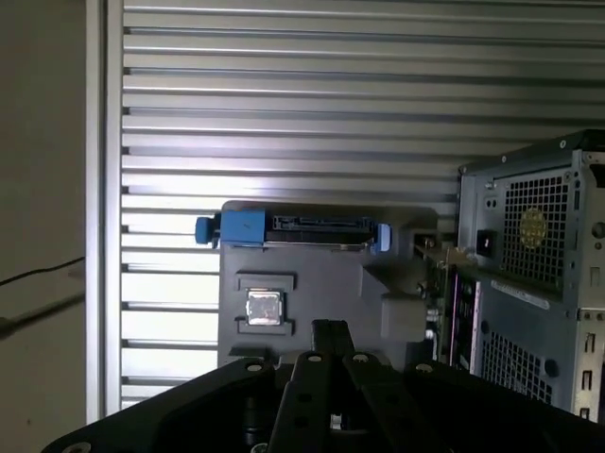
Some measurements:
Please identify which of the point at (70,141) and the ram @ (458,303) is nearest the camera. Use a full sentence. For the point at (70,141) versus the ram @ (458,303), closer to the camera is the ram @ (458,303).
depth from camera for the point at (559,100)
I need it in mm. Use a full sentence. The distance from the camera to the point at (559,100) is 372 millimeters.
What's the distance between the point at (125,402) and the ram @ (458,303) in mm? Use a full sentence. The distance from the point at (125,402) to the ram @ (458,303) is 355 millimeters.
Let me know the depth of the point at (288,161). I need it in mm. Use a full sentence. The point at (288,161) is at a depth of 374 millimeters.
distance from camera to the point at (125,402) in mm? Use a full sentence. The scene depth at the point at (125,402) is 386 millimeters.
Using depth, how far is the point at (70,141) from the point at (107,181) in mm? Use a full sentence. In the real scene, the point at (70,141) and the point at (107,181) are separated by 983 millimeters, point to point.
So how far away from us is the point at (107,181) in this picture in mm? Use a full sentence. The z-distance from the camera to the point at (107,181) is 374 millimeters.
